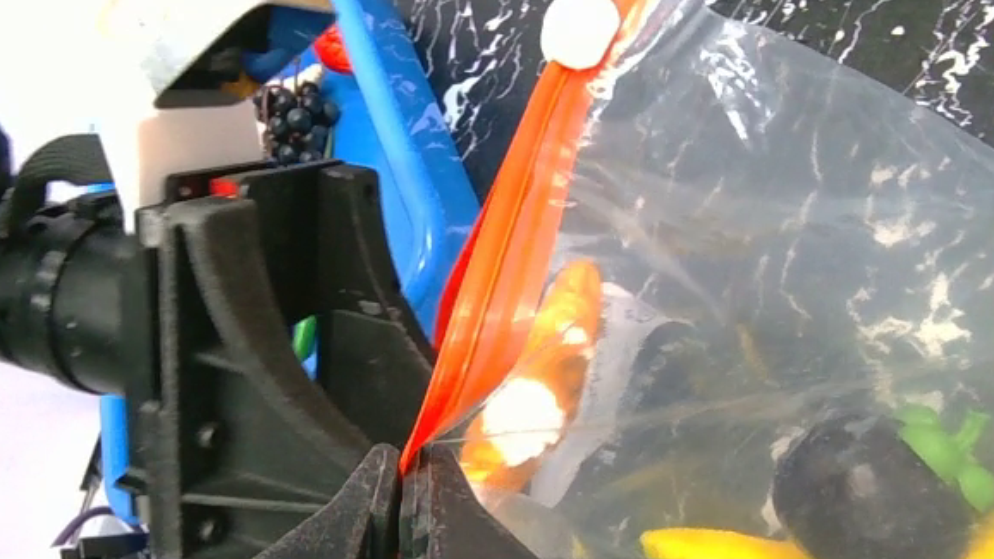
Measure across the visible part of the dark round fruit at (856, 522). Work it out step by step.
Physical span ≈ 5.9 cm
Endpoints: (815, 558), (924, 463)
Span in the image = √((924 - 815)² + (558 - 463)²) = 145 px
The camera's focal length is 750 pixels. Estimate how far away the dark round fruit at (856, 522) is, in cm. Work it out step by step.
Depth = focal length · physical span / span in the image = 750 · 5.9 / 145 = 30.5 cm
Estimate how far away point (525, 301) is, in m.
0.134
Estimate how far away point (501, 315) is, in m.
0.132
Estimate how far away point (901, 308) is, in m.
0.323
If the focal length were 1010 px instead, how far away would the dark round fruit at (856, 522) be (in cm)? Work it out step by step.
Depth = focal length · physical span / span in the image = 1010 · 5.9 / 145 = 41.1 cm
